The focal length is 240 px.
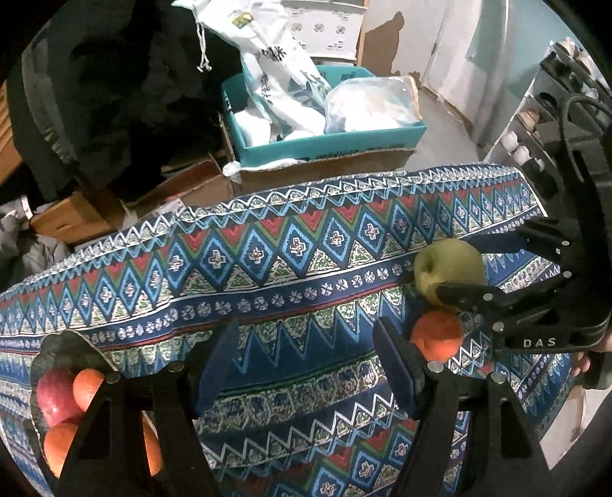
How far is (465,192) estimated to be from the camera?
0.838 ft

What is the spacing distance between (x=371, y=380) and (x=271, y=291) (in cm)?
11.1

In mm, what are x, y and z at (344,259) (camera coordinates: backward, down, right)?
(-209, 1, 36)

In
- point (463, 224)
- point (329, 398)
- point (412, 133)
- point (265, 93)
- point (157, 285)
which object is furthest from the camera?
point (412, 133)

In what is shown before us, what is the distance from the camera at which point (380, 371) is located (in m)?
0.174

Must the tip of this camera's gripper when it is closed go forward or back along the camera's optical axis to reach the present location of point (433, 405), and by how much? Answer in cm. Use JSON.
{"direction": "back", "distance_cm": 7.9}

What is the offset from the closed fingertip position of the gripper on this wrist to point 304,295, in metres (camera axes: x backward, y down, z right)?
(-0.060, -0.004, 0.000)

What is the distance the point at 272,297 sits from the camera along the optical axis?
0.606 feet

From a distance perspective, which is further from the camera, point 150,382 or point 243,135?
point 243,135

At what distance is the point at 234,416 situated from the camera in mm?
133

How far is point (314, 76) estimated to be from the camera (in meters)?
0.381

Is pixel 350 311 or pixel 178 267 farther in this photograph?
pixel 350 311

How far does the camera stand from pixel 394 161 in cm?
41.0

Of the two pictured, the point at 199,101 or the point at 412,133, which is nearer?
the point at 199,101

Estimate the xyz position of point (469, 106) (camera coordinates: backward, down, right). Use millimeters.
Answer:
(-1017, -999, 1088)

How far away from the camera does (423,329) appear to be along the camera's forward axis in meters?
0.164

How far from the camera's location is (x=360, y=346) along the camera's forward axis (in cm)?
18.1

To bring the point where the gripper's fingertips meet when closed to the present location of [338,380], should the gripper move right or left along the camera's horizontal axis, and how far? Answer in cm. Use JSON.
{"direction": "right", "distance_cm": 2.7}

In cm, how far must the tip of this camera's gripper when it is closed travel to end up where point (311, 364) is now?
6.1

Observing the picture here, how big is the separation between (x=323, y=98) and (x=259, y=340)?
0.387m

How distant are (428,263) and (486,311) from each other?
0.232ft

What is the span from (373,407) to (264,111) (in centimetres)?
43.5

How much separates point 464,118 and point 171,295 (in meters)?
1.799

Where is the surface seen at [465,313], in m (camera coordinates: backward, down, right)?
(-0.204, 0.060, 0.172)

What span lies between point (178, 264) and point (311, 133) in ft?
0.975

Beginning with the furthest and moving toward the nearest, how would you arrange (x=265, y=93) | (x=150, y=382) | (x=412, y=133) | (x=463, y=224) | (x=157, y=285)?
(x=412, y=133) > (x=265, y=93) > (x=463, y=224) > (x=157, y=285) > (x=150, y=382)

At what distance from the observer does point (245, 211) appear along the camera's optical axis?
0.667 feet
